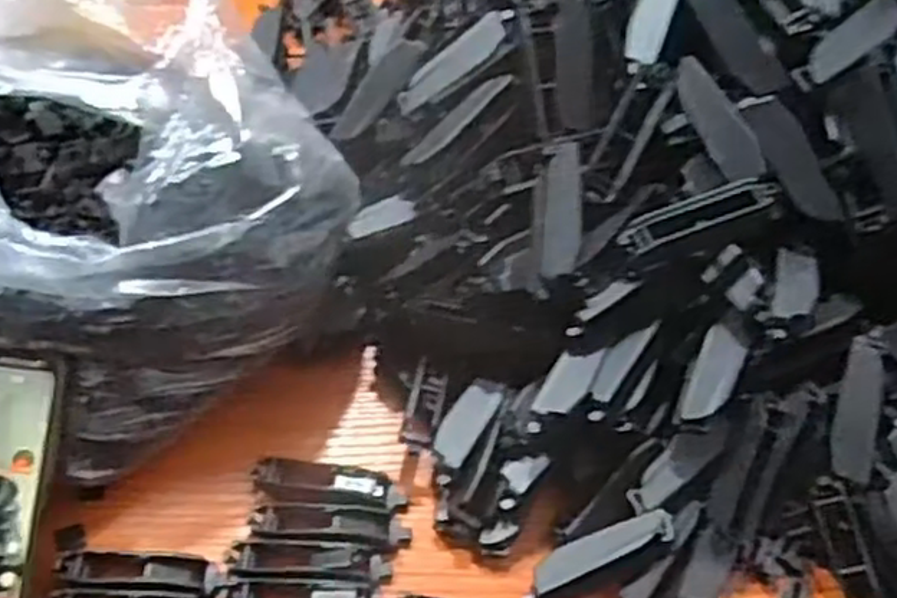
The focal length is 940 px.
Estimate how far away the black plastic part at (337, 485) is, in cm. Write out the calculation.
Edges: (251, 481), (406, 498)
True size ≈ 7.5 cm
Size in pixels = sqrt((406 - 251)^2 + (498 - 481)^2) = 156 px
Depth = focal length * true size / size in pixels = 940 * 7.5 / 156 = 45.2 cm
